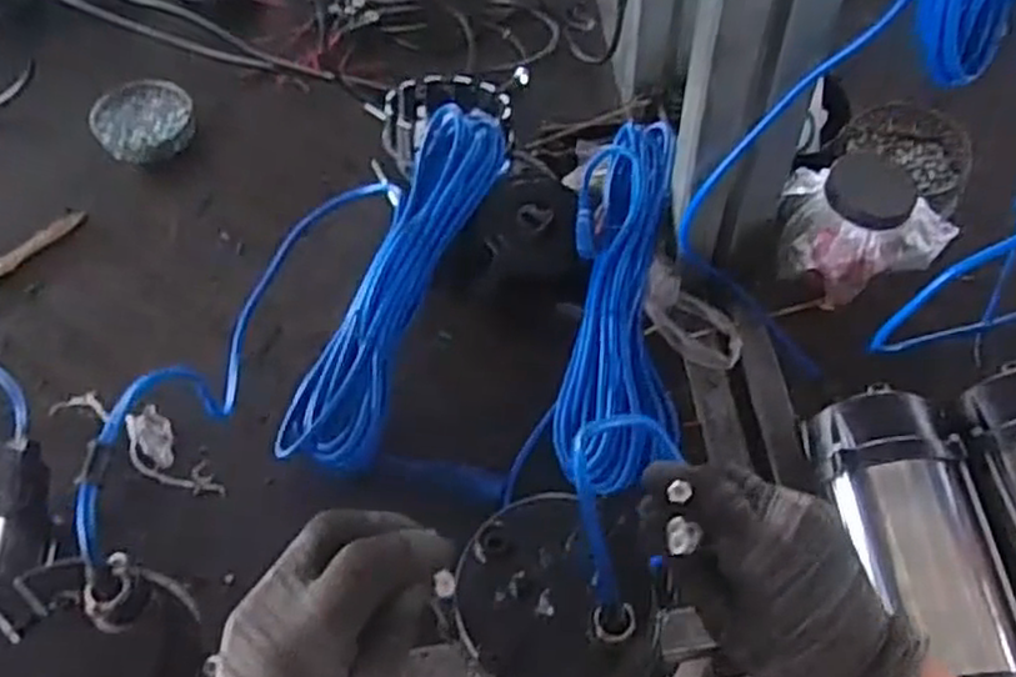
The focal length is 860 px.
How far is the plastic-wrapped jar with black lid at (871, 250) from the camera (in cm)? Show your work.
Edges: (803, 167), (907, 272)
Physical size: about 14.7 cm
Apparent size = sqrt((907 - 803)^2 + (272 - 167)^2) = 148 px
Distance = focal length * physical size / apparent size = 860 * 14.7 / 148 = 85.4 cm
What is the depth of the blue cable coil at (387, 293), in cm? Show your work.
Edges: (477, 110), (315, 464)
Physical size: about 36.2 cm
Apparent size = sqrt((477 - 315)^2 + (464 - 110)^2) = 389 px
Distance = focal length * physical size / apparent size = 860 * 36.2 / 389 = 80.0 cm
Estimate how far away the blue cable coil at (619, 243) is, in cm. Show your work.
Edges: (621, 126), (628, 488)
Physical size: about 33.9 cm
Apparent size = sqrt((628 - 621)^2 + (488 - 126)^2) = 362 px
Distance = focal length * physical size / apparent size = 860 * 33.9 / 362 = 80.5 cm
